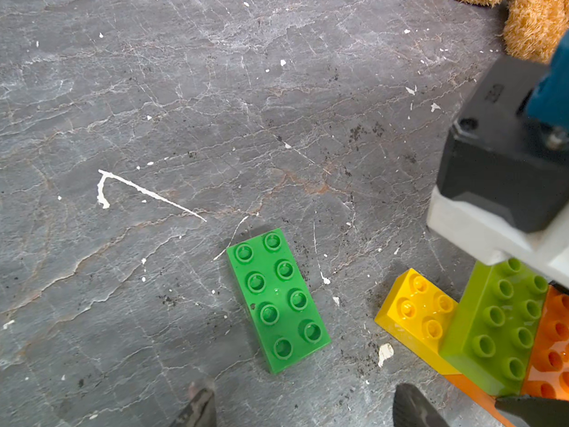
Relative to my fingers, the adjoining orange brick located at (x=559, y=377) is on my right.
Measured along the approach axis, the fingertips are short of the green lego brick located at (x=292, y=331) by 5.2 cm.
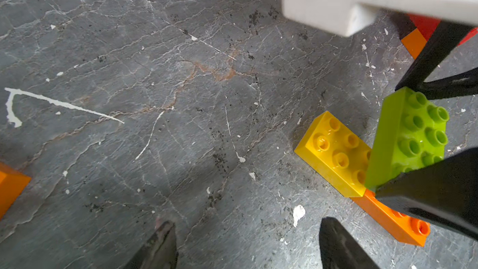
Relative to my fingers, the yellow lego brick located at (x=331, y=149) is on my right.
Measured along the approach axis, the fingertips are short of the green brick located at (x=411, y=138) by 4.8 cm.
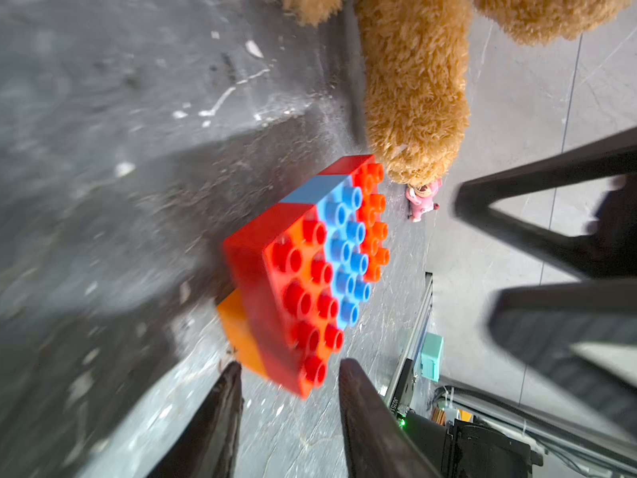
Relative to my fingers, the blue brick located at (x=331, y=193) is on my right.
Measured along the approach axis, the fingertips are short of the tiny pink figurine located at (x=419, y=196) by 27.6 cm.
